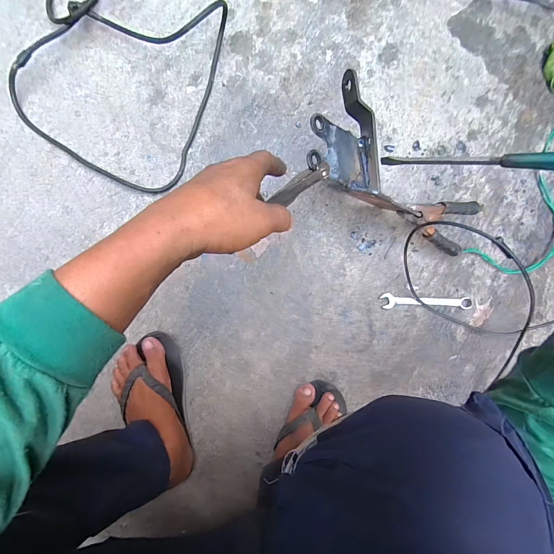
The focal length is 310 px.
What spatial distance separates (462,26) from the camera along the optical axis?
593 millimetres

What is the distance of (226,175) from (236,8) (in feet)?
1.833

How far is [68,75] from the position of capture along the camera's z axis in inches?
22.41

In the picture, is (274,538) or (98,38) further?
(98,38)

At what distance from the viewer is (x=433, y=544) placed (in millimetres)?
158

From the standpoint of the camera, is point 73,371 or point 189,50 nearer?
point 73,371

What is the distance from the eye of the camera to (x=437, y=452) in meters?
0.179

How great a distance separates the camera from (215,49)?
0.572 metres

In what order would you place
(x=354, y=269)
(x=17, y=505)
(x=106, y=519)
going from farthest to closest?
(x=354, y=269) > (x=106, y=519) > (x=17, y=505)

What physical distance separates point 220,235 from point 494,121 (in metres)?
0.641

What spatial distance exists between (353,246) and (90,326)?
456mm

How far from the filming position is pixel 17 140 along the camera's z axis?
0.558 m

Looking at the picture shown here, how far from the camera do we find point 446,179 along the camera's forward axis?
0.571 meters

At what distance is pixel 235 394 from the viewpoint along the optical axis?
0.537 metres

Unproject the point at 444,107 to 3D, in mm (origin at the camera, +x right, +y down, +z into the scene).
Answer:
(316, -319, 580)

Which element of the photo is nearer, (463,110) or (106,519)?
(106,519)

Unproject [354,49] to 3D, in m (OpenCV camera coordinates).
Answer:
(0.147, -0.431, 0.583)

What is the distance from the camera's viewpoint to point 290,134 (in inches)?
22.29

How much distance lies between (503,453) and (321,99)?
585 millimetres

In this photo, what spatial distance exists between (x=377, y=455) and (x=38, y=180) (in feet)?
2.226

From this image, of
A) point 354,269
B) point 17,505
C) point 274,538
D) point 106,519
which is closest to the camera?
point 17,505

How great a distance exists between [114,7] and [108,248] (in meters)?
0.656

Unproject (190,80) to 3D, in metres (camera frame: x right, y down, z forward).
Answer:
(-0.161, -0.364, 0.570)
